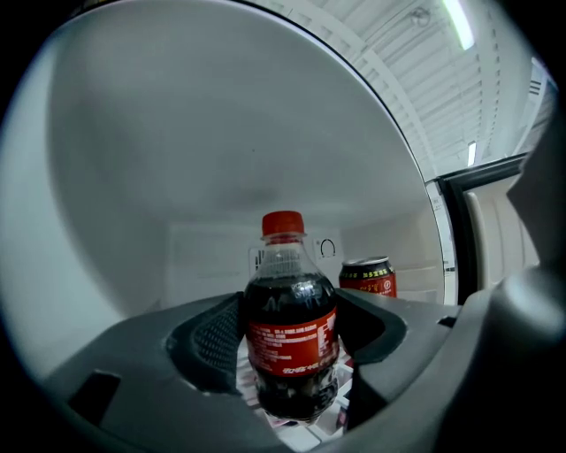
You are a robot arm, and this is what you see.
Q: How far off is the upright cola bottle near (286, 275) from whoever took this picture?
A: Depth: 9.7 centimeters.
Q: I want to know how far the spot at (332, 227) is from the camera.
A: Somewhere near 27.6 centimeters.
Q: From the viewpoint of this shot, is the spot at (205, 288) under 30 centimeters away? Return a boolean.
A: True
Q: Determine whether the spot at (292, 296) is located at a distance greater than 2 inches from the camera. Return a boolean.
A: True
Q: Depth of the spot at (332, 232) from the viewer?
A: It's about 29.1 centimeters away.
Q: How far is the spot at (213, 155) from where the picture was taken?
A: Close to 6.1 centimeters.
